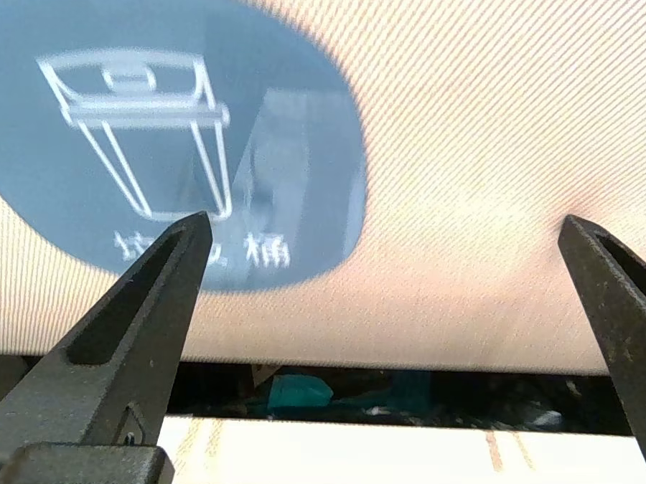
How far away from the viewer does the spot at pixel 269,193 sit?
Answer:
14.2 centimetres
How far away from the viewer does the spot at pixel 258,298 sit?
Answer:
17.3 centimetres
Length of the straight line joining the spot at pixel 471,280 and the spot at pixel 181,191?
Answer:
10.2 centimetres
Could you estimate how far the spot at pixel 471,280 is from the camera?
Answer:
16.5 centimetres
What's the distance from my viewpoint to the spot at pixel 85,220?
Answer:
15.0 centimetres
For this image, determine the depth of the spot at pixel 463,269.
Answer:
16.2 centimetres
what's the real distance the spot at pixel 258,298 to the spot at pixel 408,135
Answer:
8.3 centimetres
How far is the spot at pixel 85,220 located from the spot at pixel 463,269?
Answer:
12.5 centimetres
